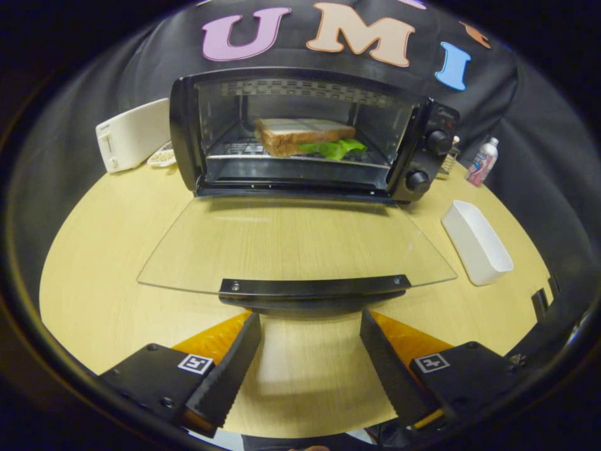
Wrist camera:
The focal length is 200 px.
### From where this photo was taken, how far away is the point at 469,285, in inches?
7.5 in

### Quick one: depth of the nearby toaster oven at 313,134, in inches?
8.2 in

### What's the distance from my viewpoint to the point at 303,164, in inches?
10.3 in

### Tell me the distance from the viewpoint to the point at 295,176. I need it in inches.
10.3 in

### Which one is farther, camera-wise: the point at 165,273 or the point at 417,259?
the point at 417,259

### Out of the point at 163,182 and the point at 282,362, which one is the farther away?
the point at 163,182

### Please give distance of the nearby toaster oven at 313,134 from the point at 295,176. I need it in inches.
2.8 in

